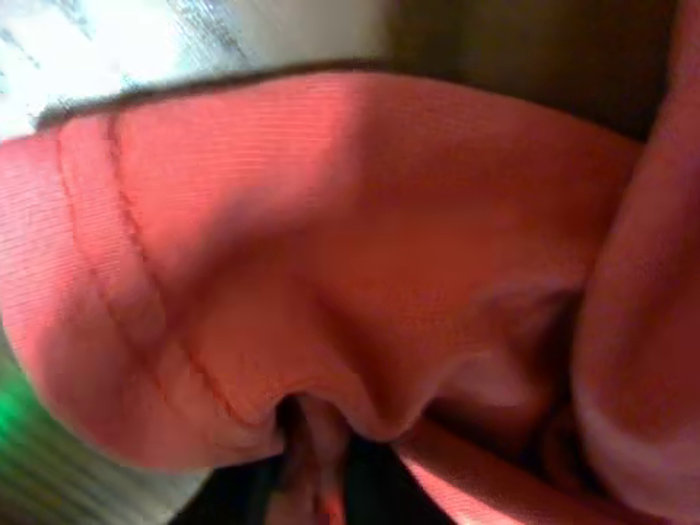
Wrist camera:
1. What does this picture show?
It shows a close-up of bunched reddish-pink fabric with a stitched hem, pinched by dark gripper tips at the bottom edge.
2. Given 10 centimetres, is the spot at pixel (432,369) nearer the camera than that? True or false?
true
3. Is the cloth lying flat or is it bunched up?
Bunched up
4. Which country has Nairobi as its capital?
Nairobi is the capital of Kenya.
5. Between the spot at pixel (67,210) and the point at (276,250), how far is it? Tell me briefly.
It comes to 3.1 centimetres.
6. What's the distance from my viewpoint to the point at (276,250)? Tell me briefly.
Its depth is about 7.3 centimetres.
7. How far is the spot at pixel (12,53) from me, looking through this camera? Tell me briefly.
It's roughly 5.7 centimetres from the lens.
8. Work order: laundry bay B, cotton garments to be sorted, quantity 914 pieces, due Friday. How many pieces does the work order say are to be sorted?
The work order lists 914 pieces.
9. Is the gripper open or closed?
Closed on the fabric
